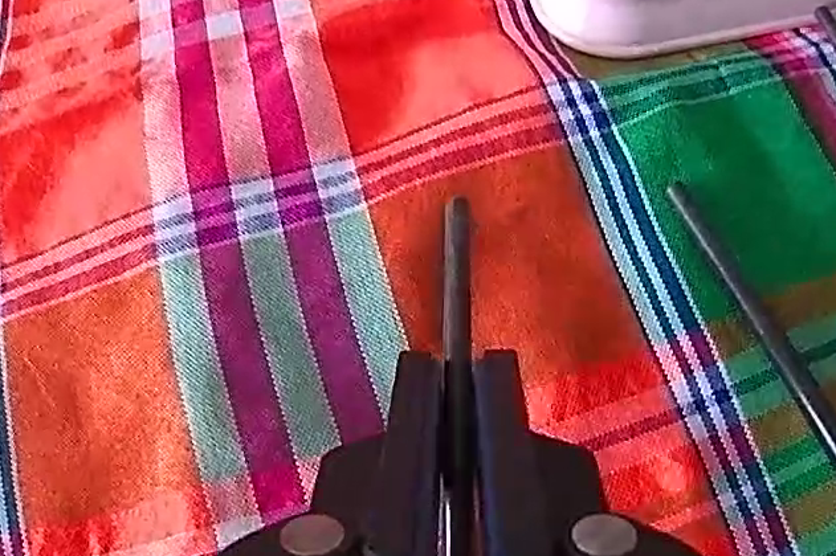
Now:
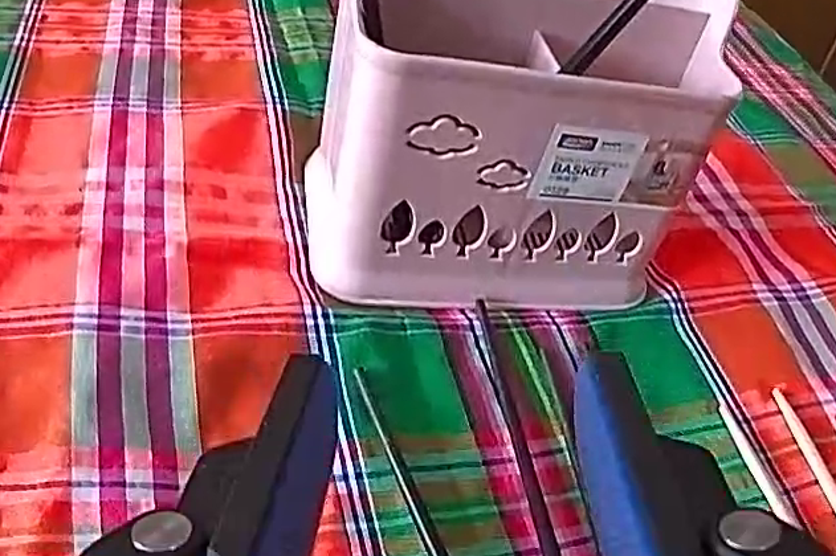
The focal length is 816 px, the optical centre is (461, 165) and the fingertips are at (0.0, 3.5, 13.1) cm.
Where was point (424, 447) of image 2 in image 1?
[817, 307]
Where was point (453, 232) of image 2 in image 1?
out of view
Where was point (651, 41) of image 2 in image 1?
out of view
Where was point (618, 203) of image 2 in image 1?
out of view
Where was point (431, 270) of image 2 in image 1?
out of view
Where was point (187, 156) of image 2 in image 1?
out of view
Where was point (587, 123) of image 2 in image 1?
out of view
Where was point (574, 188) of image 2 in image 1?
out of view
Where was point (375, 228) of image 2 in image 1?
out of view
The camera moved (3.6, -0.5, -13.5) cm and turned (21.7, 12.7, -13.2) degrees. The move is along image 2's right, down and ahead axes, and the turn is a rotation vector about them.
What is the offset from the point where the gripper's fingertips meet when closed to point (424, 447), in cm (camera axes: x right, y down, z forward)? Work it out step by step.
Match in image 1: (817, 307)
Lens distortion: significant, but it mostly cancels in the depth
Corrected for the turn = (817, 307) rotated by (-21.7, -12.7, 13.2) degrees = (575, 711)
Shift in y = 711 - 447 = 264 px
Pixels from centre = 711 - 165 = 546 px
Depth = (focal length · move down - pixels from centre · move ahead) / shift = (816 · (-0.5) - 546 · (-13.5)) / 264 = (-408 - (-7371)) / 264 = 6963 / 264 = 26.4 cm
Right of the camera ≈ -1.3 cm
Down from the camera ≈ 9.6 cm
Offset = (right, down, depth) - fingertips = (-1.3, 9.6, 26.4) - (0.0, 3.5, 13.1) = (-1.3, 6.1, 13.3) cm
If I closed now, would that point be between the fingertips? no
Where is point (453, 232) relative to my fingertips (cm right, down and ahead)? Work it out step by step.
Match in image 1: out of view, so can't triangulate
Depth ≈ 31.0 cm
Right of the camera = (x - centre x) · depth / focal length = (453 - 461) · 31.0 / 816 = -0.3 cm
Down from the camera = (y - centre y) · depth / focal length = (232 - 165) · 31.0 / 816 = 2.5 cm
Offset = (right, down, depth) - fingertips = (-0.3, 2.5, 31.0) - (0.0, 3.5, 13.1) = (-0.3, -1.0, 17.9) cm
If I closed now, would that point be between the fingertips? no
